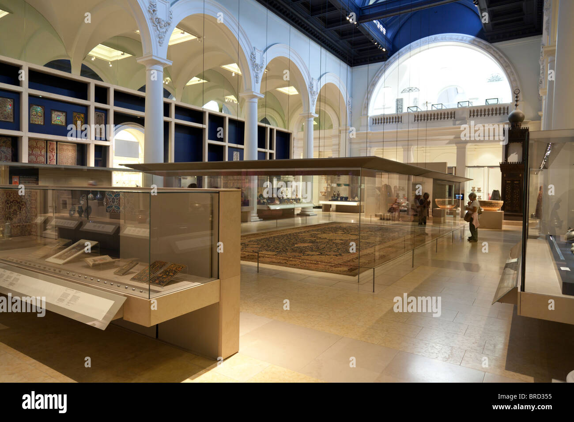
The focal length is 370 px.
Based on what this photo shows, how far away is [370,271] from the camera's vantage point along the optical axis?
283 inches

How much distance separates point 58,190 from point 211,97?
24.3 metres

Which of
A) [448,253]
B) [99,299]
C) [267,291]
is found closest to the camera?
[99,299]

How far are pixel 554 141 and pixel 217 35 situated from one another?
15.2m

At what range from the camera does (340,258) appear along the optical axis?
7.40 metres

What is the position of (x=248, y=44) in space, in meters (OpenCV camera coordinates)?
(-1.58, -6.89, 15.31)

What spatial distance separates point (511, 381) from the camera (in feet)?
10.1

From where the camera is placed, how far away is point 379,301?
5367mm

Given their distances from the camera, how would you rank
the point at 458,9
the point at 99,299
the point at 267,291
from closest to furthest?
1. the point at 99,299
2. the point at 267,291
3. the point at 458,9

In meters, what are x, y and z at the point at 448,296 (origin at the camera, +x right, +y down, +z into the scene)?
(2.46, 1.31, 5.65)

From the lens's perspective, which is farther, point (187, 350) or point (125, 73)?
point (125, 73)

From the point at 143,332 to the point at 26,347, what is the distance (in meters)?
1.08

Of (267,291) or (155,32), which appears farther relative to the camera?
(155,32)

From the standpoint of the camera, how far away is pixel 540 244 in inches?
143

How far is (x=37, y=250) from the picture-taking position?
3.97m

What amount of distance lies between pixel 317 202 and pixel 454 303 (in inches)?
145

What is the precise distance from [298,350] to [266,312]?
1.23 meters

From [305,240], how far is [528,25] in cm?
2042

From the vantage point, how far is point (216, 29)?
1525 cm

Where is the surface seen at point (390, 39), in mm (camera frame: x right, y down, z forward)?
(7150, -11795, 25453)

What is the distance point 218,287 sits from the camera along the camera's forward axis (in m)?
3.42

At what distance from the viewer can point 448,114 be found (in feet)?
78.2
